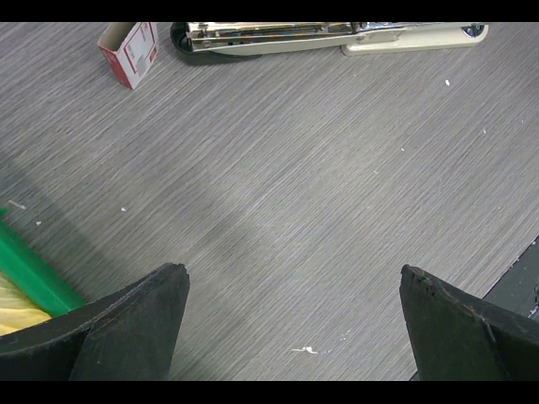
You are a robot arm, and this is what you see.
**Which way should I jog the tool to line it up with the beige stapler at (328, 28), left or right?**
right

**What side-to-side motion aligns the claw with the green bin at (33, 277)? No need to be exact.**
left by 146 mm

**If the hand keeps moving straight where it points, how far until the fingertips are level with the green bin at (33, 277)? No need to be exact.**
28 mm

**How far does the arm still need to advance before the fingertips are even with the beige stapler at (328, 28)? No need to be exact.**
223 mm

